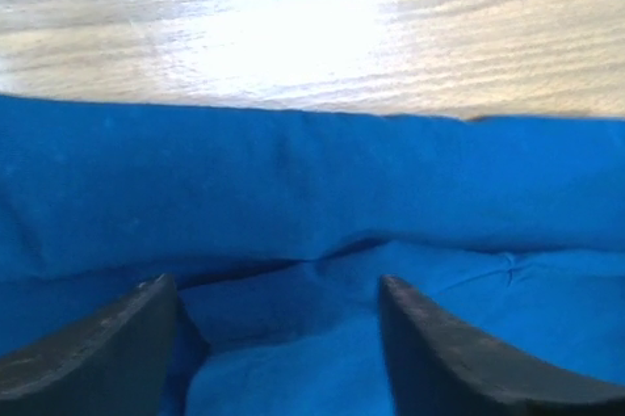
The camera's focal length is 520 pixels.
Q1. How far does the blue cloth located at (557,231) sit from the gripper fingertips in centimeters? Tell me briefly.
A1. Around 15.0 centimeters, I'd say.

